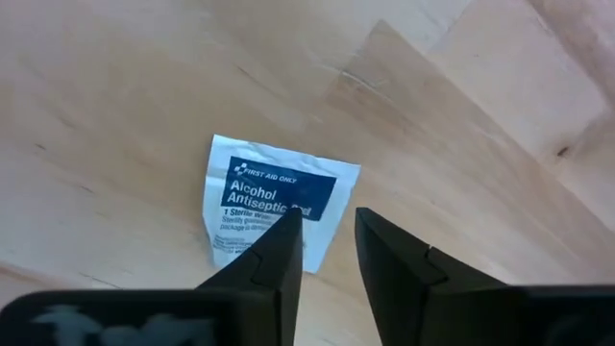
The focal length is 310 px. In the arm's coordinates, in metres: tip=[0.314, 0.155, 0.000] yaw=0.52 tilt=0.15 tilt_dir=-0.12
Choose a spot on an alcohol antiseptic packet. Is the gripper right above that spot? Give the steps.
Alcohol antiseptic packet: pixel (259, 192)
Spot straight below the gripper: (328, 200)
Offset right in the image ~ -0.027 m
Offset up in the image ~ 0.006 m
Image right, in the arm's axes = (cos(yaw), sin(yaw)) = (cos(0.52), sin(0.52)) = (0.868, 0.497)
Image up, in the arm's axes = (-sin(yaw), cos(yaw)) = (-0.497, 0.868)
Move = offset right * image right + offset up * image up = -0.027 * (0.868, 0.497) + 0.006 * (-0.497, 0.868) = (-0.026, -0.008) m
Target = tip + move = (0.314, 0.155) + (-0.026, -0.008) = (0.288, 0.147) m
Length of the move = sqrt((-0.026)**2 + (-0.008)**2) = 0.027 m
Lined up (within 0.02 m)? 0.027 >= 0.02, so no
